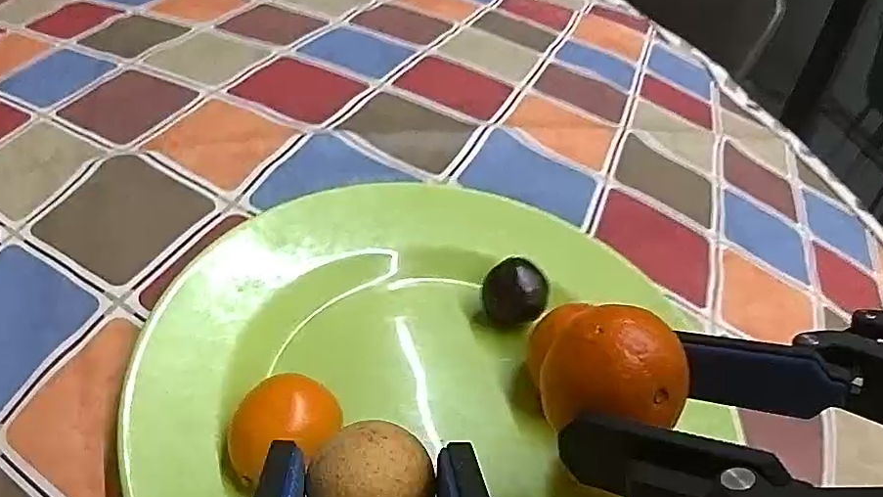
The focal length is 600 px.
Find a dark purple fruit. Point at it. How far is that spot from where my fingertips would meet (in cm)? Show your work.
Where the fingertips would meet: at (369, 464), depth: about 13.1 cm
Dark purple fruit: at (514, 293), depth: about 22.4 cm
Forward = object depth - fingertip depth = 22.4 - 13.1 = 9.3 cm
Right of the fingertips: about 5.5 cm
Down from the fingertips: about -4.0 cm
Distance = sqrt(forward^2 + right^2 + down^2) = sqrt(9.3^2 + 5.5^2 + (-4.0)^2) = 11.5 cm
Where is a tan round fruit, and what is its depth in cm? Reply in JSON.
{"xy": [374, 478], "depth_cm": 11.5}
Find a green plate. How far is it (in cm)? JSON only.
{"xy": [352, 289], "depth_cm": 23.5}
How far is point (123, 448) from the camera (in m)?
0.164
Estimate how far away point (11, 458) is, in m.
0.174
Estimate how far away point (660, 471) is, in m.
0.111
